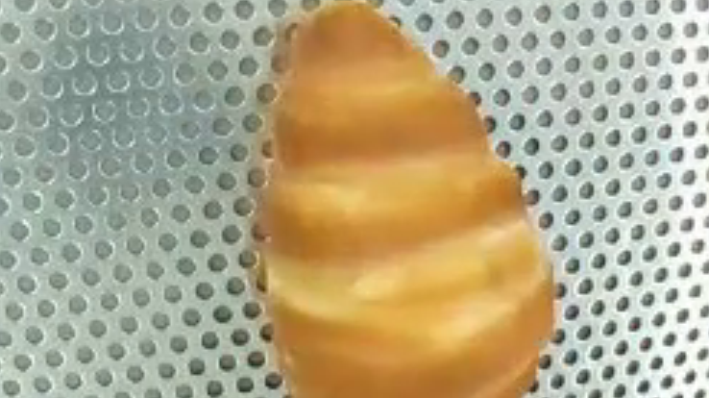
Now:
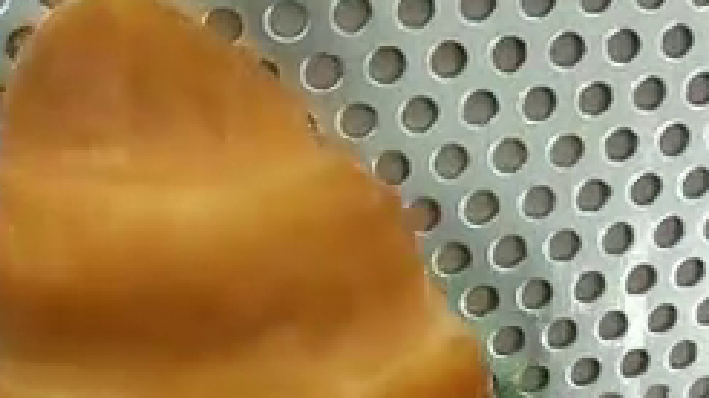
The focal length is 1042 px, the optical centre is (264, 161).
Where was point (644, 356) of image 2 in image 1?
[628, 206]
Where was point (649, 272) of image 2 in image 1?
[630, 158]
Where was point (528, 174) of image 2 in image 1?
[567, 101]
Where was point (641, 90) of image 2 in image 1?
[622, 59]
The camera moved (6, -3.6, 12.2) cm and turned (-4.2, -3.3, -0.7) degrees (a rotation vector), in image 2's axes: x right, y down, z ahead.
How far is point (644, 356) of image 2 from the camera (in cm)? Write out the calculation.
Same point in image 1: (628, 206)
Lens distortion: too large to triangulate
Depth ≈ 14.9 cm
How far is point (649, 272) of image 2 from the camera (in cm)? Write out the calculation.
Same point in image 1: (630, 158)
Lens distortion: too large to triangulate
Depth ≈ 14.5 cm
